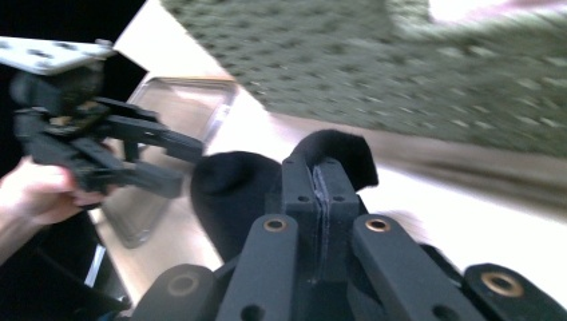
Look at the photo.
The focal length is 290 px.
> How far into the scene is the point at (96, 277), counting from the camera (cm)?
134.8 centimeters.
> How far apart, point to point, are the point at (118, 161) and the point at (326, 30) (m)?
0.182 meters.
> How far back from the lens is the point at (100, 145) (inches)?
10.2 inches.
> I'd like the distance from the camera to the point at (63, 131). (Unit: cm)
22.4 centimeters.
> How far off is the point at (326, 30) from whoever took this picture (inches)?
4.9 inches.
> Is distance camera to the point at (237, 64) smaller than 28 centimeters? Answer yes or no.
Yes.
